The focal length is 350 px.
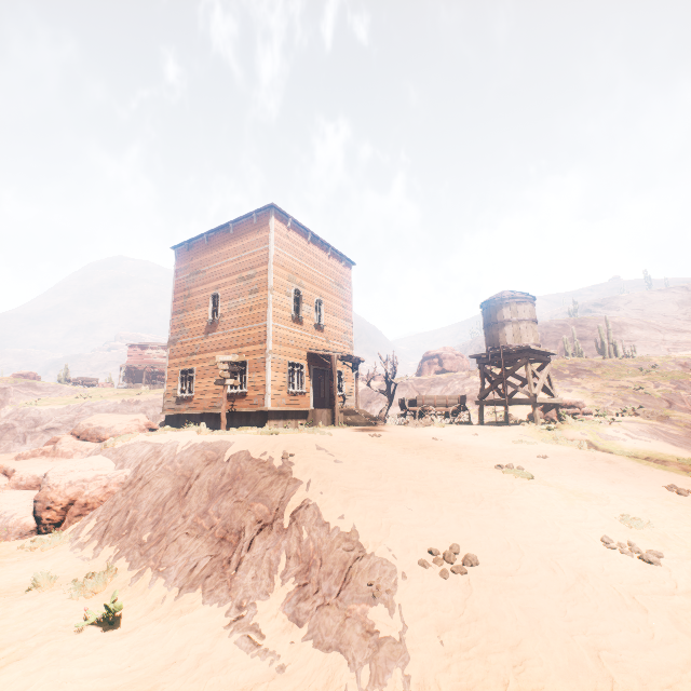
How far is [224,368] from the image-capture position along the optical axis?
47.6 feet

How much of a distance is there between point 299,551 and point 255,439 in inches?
171

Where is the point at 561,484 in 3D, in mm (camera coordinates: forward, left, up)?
(8508, -5331, -3416)

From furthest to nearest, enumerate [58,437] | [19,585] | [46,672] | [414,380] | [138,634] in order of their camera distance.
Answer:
[414,380] → [58,437] → [19,585] → [138,634] → [46,672]

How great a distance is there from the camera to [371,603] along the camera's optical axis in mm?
4297

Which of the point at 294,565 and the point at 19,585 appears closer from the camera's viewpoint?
the point at 294,565

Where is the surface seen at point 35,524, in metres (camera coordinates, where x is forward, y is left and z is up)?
(9.09, 8.17, -4.70)

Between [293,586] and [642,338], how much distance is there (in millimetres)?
64528

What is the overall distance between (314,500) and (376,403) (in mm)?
33411

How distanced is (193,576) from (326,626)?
9.16 ft

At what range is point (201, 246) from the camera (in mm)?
20328

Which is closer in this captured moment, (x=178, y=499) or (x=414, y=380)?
(x=178, y=499)

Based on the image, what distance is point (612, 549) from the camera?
5484 millimetres

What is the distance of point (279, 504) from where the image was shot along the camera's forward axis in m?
6.55

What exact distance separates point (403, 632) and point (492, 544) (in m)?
2.29

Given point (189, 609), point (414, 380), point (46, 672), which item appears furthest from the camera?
point (414, 380)

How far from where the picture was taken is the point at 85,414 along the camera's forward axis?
3544 cm

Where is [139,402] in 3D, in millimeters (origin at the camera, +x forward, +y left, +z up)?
(37812, 22510, -6204)

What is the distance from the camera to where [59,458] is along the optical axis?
41.5 ft

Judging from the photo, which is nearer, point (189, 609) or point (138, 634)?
point (138, 634)

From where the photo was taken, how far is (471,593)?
14.0ft

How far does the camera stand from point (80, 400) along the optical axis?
3850cm

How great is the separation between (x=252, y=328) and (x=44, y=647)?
525 inches
